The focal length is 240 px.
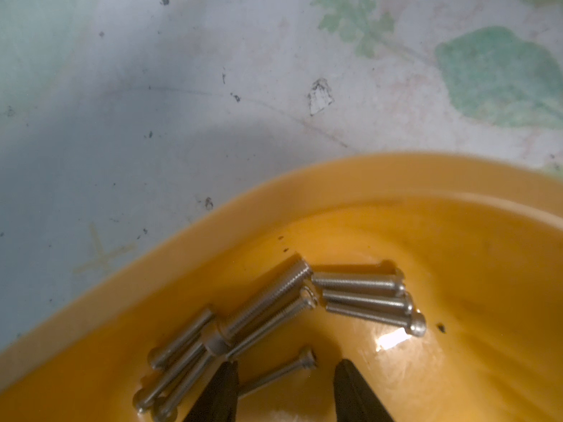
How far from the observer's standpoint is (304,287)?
8.7cm

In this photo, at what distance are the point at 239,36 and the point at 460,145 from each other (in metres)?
0.093

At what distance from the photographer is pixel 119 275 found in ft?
0.346

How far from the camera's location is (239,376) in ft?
0.305

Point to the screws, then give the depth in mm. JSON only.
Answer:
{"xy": [269, 296], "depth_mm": 87}

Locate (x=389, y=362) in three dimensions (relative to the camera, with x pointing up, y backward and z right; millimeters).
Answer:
(-53, -86, 40)

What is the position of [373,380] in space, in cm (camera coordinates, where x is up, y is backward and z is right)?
(-6.1, -8.8, 3.5)

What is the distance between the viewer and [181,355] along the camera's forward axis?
94mm

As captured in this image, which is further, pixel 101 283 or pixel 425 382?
pixel 101 283

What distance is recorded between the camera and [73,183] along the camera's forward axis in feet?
0.354

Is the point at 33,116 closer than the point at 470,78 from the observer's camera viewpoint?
No

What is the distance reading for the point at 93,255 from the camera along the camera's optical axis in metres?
0.107

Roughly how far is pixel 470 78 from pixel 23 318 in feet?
0.696

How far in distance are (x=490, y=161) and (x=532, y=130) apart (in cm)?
1.7

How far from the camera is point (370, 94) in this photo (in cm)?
9.4

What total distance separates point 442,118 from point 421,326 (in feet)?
0.236

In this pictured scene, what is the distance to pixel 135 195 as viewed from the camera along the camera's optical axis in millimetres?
105
